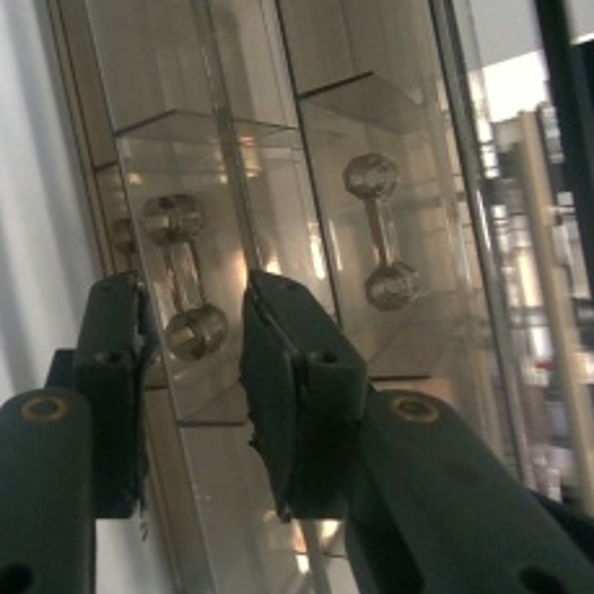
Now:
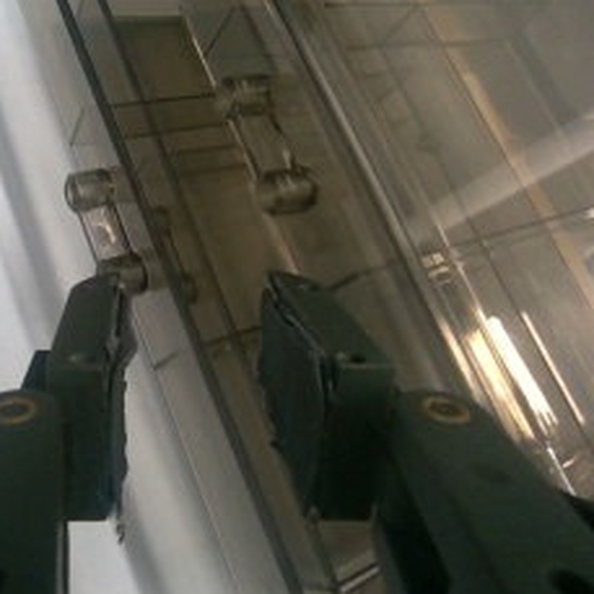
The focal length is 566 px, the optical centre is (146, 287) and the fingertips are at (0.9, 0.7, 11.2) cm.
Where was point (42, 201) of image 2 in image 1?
[8, 203]
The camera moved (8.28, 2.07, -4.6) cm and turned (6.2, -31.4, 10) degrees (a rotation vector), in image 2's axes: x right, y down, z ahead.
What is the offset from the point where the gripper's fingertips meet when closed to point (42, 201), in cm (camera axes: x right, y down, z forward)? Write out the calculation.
Same point in image 1: (8, 203)
Lens distortion: small
With the camera's turn undone = (8, 203) rotated by (-6.2, 31.4, -10) degrees = (318, 263)
Shift in x = 318 - 42 = 276 px
Pixels from centre = 318 - 146 = 172 px
Depth = (focal length * move right - pixels from centre * move ahead) / shift = (566 * 8.28 - 172 * (-4.6)) / 276 = (4686.48 - (-791.2)) / 276 = 5477.68 / 276 = 19.8 cm
Right of the camera = (x - centre x) * depth / focal length = (42 - 146) * 19.8 / 566 = -3.6 cm
Down from the camera = (y - centre y) * depth / focal length = (201 - 287) * 19.8 / 566 = -3.0 cm
From the fingertips = (right, down, depth) - fingertips = (-3.6, -3.0, 19.8) - (0.9, 0.7, 11.2) = (-4.5, -3.7, 8.6) cm
Would closing now pinch that exact spot? no
